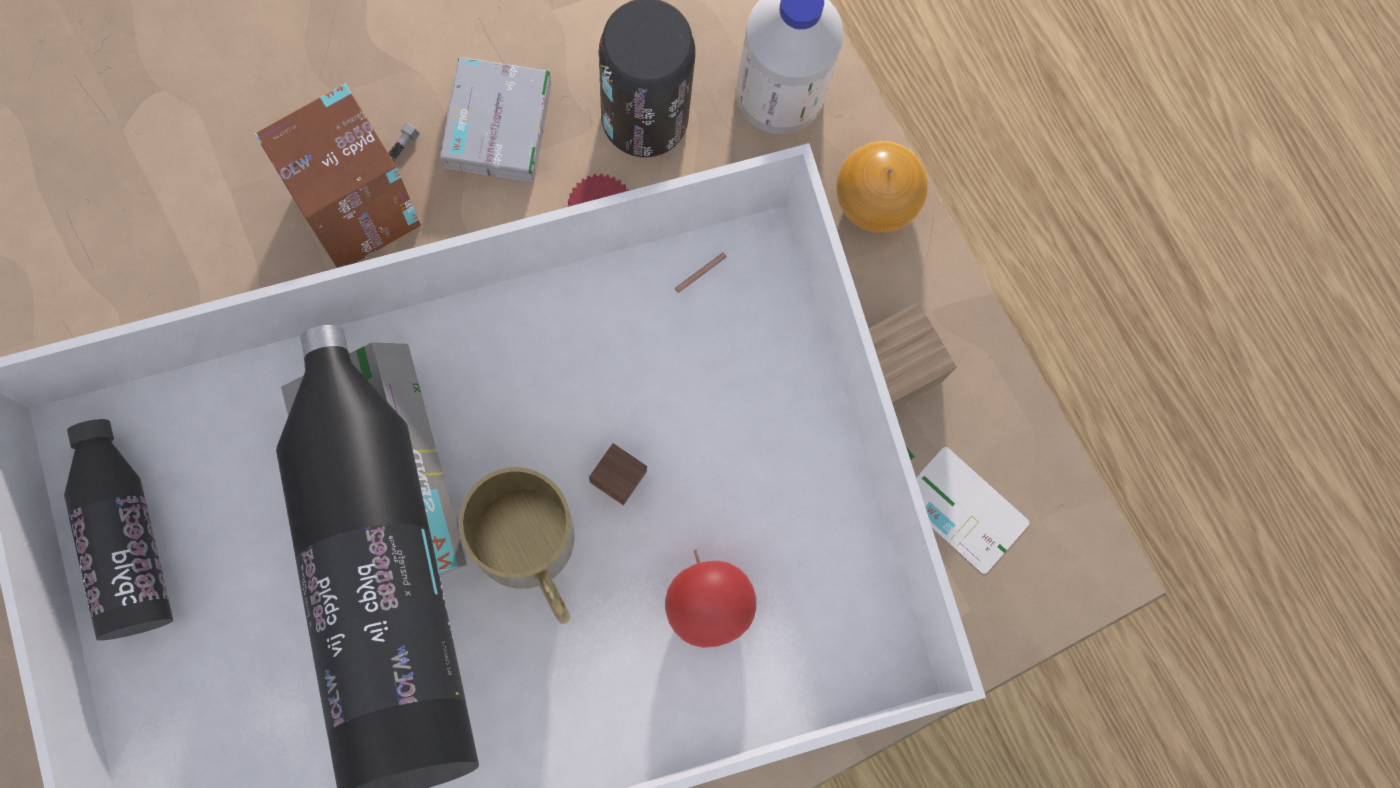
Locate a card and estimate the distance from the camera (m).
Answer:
(968, 510), 1.224 m

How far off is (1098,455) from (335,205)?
3.596 ft

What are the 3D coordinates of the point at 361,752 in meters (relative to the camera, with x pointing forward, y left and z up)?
(0.986, 0.205, -0.217)

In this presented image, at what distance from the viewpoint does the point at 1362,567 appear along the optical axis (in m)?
1.906

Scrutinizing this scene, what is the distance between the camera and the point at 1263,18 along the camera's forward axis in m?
2.036

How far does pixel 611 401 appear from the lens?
122.6cm

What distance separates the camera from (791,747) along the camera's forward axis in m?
1.068

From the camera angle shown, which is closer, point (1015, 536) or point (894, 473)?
point (894, 473)

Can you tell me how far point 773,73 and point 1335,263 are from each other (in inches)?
42.78

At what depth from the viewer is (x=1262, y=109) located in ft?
6.602

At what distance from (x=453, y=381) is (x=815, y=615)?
1.053 ft

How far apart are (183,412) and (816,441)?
0.471 metres

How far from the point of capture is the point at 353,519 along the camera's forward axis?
3.381ft

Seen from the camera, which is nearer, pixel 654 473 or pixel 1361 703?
pixel 654 473

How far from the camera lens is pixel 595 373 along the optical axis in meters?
1.229

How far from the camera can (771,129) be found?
126.8 cm

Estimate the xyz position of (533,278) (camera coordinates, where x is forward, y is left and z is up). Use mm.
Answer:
(1241, 127, 88)

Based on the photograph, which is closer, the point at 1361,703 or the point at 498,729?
the point at 498,729
